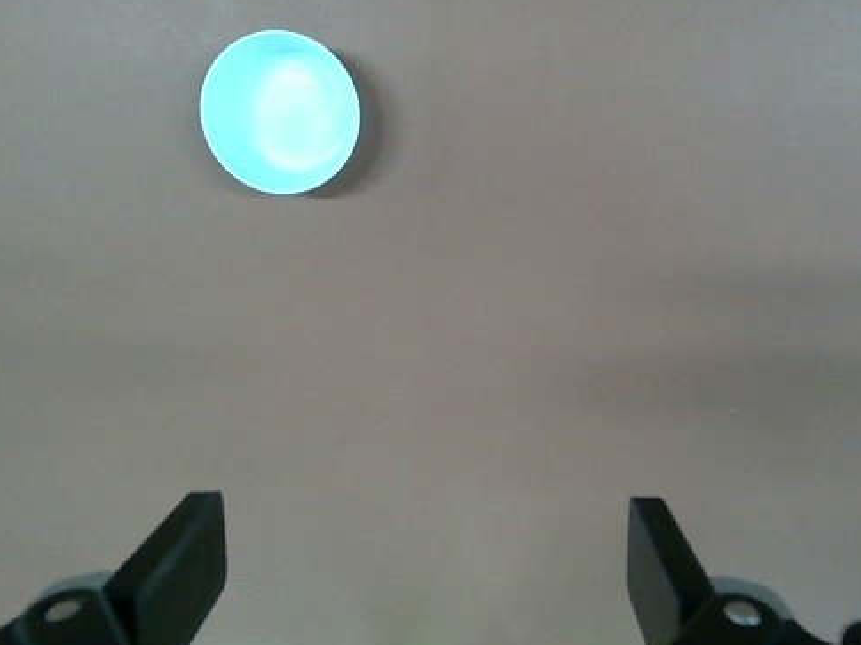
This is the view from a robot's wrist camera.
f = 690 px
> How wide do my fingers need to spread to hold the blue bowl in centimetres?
roughly 11.8 centimetres
